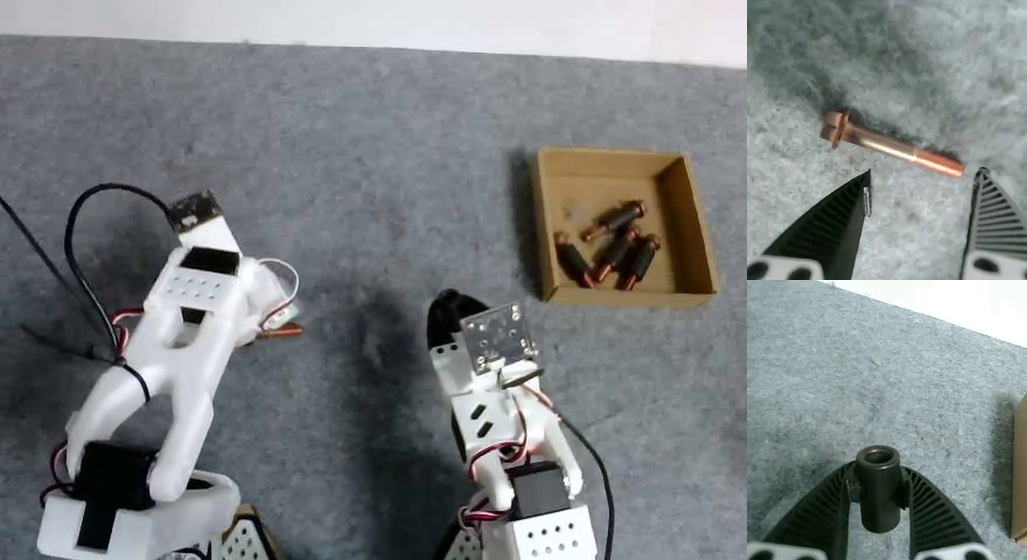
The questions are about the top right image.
[request] Depth of the point at (912, 179) from the viewer?
(A) 32 cm
(B) 15 cm
[reply] B
[request] Tell me the distance from the viewpoint to the copper bolt at (889, 145).
(A) 23 cm
(B) 14 cm
[reply] B
[request] i need the depth for the point at (796, 243)
(A) 9 cm
(B) 16 cm
(C) 50 cm
(D) 28 cm
[reply] A
